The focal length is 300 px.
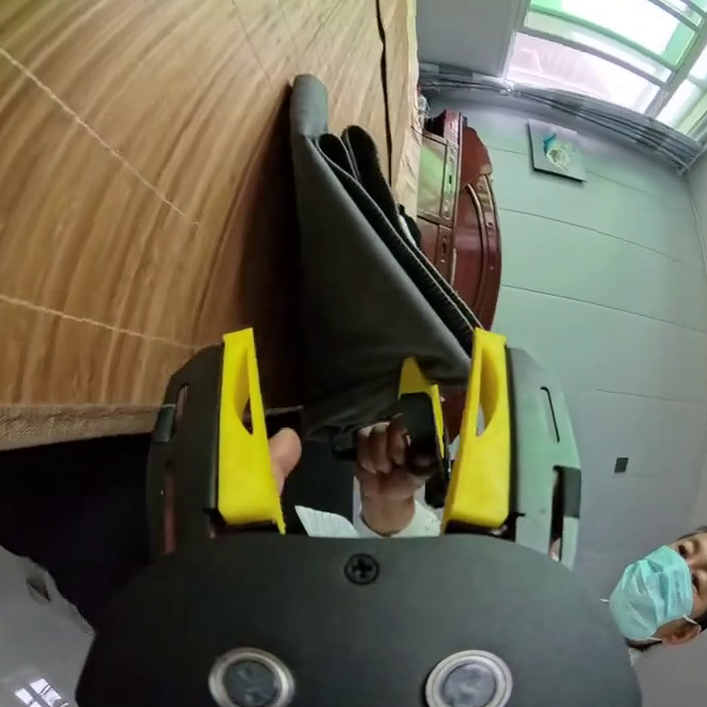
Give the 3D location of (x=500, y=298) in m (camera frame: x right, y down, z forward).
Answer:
(1.044, -0.381, 1.964)

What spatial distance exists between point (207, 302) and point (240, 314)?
47 millimetres

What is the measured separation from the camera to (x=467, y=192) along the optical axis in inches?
77.62

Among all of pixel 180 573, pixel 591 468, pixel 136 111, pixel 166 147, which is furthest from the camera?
pixel 591 468

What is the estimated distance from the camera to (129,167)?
0.351 ft

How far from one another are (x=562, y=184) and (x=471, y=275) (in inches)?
51.87

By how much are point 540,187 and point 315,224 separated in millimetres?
2648

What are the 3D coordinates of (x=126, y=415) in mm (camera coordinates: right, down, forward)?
(-128, 36, 141)

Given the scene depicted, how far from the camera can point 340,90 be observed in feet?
1.220

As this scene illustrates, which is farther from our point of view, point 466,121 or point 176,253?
point 466,121

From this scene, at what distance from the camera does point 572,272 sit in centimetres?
188.9

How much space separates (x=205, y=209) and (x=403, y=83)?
53.96 inches

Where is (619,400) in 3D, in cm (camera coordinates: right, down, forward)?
(203.2, 39.3, 176.2)

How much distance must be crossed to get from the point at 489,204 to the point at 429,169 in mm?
543

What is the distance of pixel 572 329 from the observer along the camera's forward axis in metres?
1.871

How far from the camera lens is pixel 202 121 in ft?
0.473

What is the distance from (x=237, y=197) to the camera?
0.208 meters

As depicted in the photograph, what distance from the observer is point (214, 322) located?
0.712ft

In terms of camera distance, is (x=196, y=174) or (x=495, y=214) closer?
(x=196, y=174)

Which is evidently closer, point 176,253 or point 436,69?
point 176,253

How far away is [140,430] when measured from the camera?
0.153 m

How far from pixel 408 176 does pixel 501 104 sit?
5.457ft

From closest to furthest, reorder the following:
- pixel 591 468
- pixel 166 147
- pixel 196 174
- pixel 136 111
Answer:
pixel 136 111, pixel 166 147, pixel 196 174, pixel 591 468
